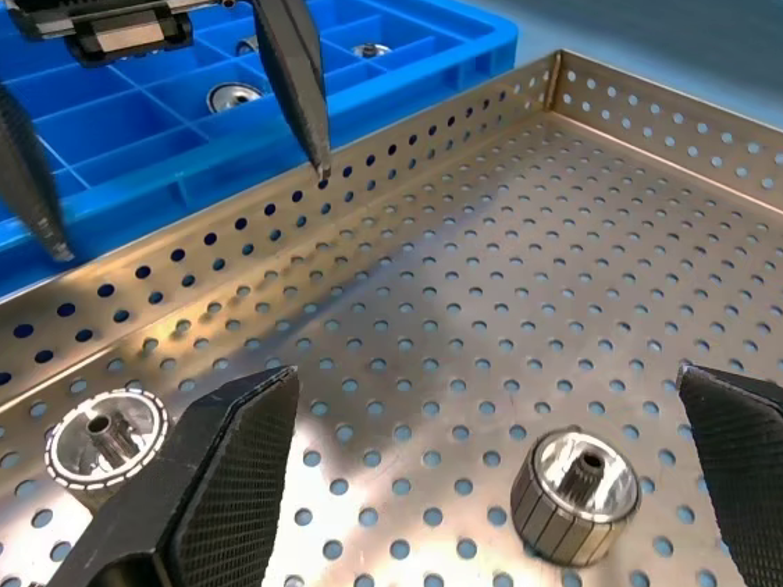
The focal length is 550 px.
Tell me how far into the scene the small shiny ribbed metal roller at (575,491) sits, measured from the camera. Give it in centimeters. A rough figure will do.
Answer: about 16 cm
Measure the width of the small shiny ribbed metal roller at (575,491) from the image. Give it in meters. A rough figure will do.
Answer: about 0.03 m
